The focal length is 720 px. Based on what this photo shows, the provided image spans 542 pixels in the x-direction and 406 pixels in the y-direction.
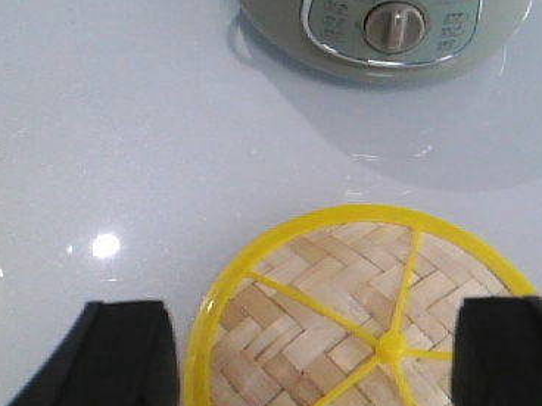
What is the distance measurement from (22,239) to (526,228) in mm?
335

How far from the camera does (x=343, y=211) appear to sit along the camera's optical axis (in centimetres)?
47.7

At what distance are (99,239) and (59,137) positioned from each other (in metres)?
0.09

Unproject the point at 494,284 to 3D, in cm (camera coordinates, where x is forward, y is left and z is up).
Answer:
(44.6, -13.7, -5.0)

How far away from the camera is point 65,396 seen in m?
0.09

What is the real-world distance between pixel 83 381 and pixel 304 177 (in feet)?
1.39

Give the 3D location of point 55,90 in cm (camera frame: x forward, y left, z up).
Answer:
(54.6, 16.1, 8.5)

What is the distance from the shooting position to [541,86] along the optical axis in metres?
0.57

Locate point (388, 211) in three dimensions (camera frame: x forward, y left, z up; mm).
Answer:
(479, -78, -5)

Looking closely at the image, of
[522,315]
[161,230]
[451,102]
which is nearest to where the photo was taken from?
[522,315]

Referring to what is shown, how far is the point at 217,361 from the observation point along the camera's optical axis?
414mm

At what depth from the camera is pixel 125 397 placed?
0.09m

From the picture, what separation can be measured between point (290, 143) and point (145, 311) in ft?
1.39

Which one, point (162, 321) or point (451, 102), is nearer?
point (162, 321)

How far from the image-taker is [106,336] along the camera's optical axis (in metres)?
0.10

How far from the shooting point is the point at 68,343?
0.336ft

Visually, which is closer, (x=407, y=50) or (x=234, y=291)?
(x=234, y=291)

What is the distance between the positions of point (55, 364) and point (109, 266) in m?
0.38

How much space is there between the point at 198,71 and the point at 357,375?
27.8 centimetres

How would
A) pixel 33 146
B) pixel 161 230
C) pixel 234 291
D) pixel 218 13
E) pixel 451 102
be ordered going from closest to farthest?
pixel 234 291, pixel 161 230, pixel 33 146, pixel 451 102, pixel 218 13

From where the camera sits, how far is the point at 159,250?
474mm

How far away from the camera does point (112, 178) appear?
0.50 metres

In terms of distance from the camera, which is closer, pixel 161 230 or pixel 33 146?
pixel 161 230
